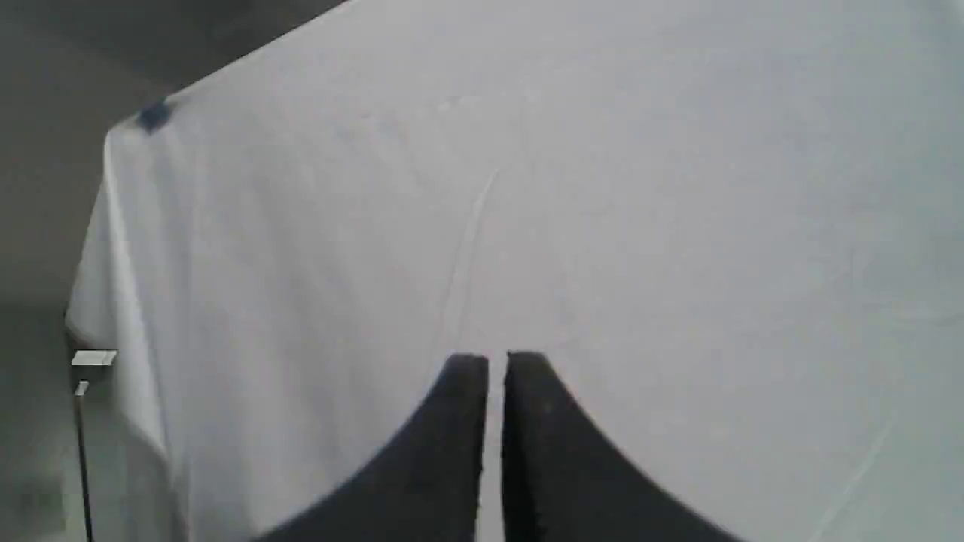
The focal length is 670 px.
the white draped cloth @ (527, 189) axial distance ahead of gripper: 382 millimetres
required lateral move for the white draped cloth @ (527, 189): right
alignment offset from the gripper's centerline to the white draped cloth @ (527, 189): right by 28 millimetres, down by 70 millimetres
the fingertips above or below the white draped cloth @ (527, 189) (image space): below
